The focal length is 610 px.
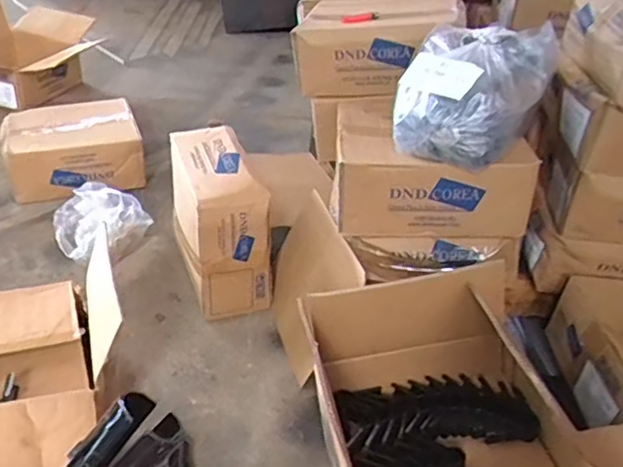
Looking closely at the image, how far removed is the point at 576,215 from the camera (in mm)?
995

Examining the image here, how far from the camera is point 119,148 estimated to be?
1.583 m

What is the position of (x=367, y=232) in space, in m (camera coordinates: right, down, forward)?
(0.095, -0.002, 1.040)

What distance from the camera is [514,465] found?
2.829ft

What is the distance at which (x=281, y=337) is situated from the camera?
3.906 feet

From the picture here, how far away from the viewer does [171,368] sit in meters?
1.123

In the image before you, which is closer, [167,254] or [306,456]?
[306,456]

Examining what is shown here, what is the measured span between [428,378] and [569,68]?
57.3 centimetres

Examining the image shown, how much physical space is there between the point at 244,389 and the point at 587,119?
727mm

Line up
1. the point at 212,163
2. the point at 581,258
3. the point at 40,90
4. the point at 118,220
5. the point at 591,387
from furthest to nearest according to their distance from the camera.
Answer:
the point at 40,90 → the point at 118,220 → the point at 212,163 → the point at 581,258 → the point at 591,387

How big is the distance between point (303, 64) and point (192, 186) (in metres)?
0.366

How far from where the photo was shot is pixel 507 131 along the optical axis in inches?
36.16

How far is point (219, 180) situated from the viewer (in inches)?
45.75

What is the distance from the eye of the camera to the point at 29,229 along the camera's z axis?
1.429 metres

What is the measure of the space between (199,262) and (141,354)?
203 millimetres

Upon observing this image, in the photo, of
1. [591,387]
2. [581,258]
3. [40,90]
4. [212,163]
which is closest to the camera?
[591,387]

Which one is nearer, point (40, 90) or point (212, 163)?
point (212, 163)

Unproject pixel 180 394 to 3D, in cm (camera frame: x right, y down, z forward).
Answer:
(-23.0, 28.2, 106.1)

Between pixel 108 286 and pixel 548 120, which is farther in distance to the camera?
pixel 548 120

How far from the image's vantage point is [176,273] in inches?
53.92

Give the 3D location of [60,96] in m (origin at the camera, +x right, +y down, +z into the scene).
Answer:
(-0.917, -0.502, 2.214)

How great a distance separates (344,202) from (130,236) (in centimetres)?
60.6

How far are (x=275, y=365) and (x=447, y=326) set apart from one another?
0.360 metres
